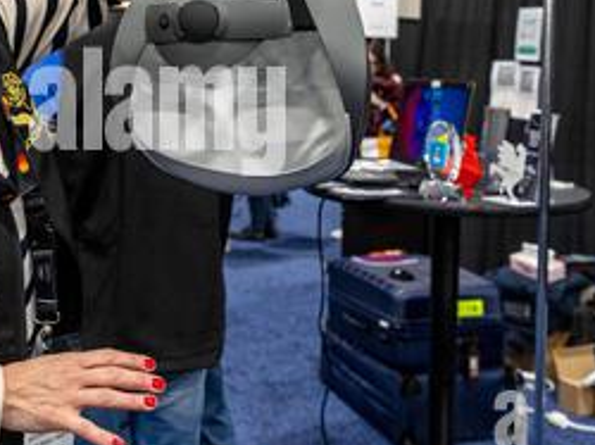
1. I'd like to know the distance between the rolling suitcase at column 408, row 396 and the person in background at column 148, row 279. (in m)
It comes to 1.26m.
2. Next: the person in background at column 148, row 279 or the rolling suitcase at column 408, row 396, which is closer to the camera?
Closer: the person in background
